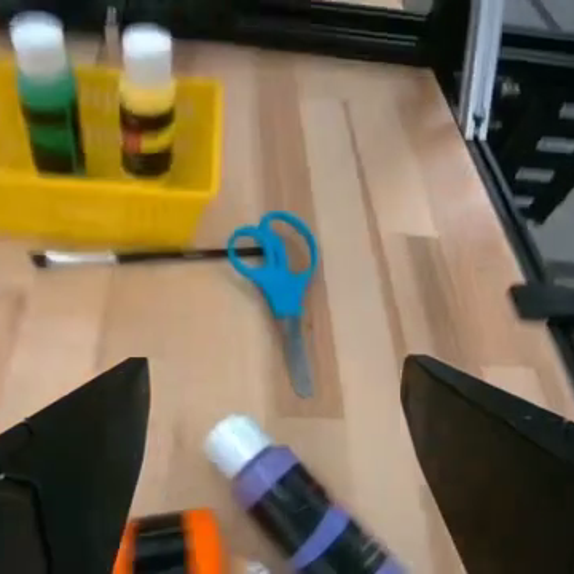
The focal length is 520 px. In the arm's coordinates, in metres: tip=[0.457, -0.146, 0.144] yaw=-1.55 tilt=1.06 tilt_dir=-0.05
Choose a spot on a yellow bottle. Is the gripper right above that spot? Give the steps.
Yellow bottle: pixel (147, 102)
Going straight down, the gripper lands at: (223, 543)
Offset right in the image ≈ -0.054 m
Offset up in the image ≈ 0.218 m
Image right, in the arm's axes = (cos(yaw), sin(yaw)) = (cos(-1.55), sin(-1.55)) = (0.021, -1.000)
Image up, in the arm's axes = (-sin(yaw), cos(yaw)) = (1.000, 0.021)
Move = offset right · image right + offset up · image up = -0.054 · (0.021, -1.000) + 0.218 · (1.000, 0.021) = (0.217, 0.059) m
Goal = tip + move = (0.457, -0.146) + (0.217, 0.059) = (0.674, -0.087) m
Distance to move = √(0.217² + 0.059²) = 0.225 m
Lined up (within 0.02 m)? 0.225 ≥ 0.02, so no
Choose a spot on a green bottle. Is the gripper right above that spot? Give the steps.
Green bottle: pixel (45, 110)
Going straight down, the gripper lands at: (223, 543)
Offset right in the image ≈ -0.113 m
Offset up in the image ≈ 0.215 m
Image right, in the arm's axes = (cos(yaw), sin(yaw)) = (cos(-1.55), sin(-1.55)) = (0.021, -1.000)
Image up, in the arm's axes = (-sin(yaw), cos(yaw)) = (1.000, 0.021)
Move = offset right · image right + offset up · image up = -0.113 · (0.021, -1.000) + 0.215 · (1.000, 0.021) = (0.213, 0.118) m
Goal = tip + move = (0.457, -0.146) + (0.213, 0.118) = (0.670, -0.028) m
Distance to move = √(0.213² + 0.118²) = 0.244 m
Lined up (within 0.02 m)? 0.244 ≥ 0.02, so no
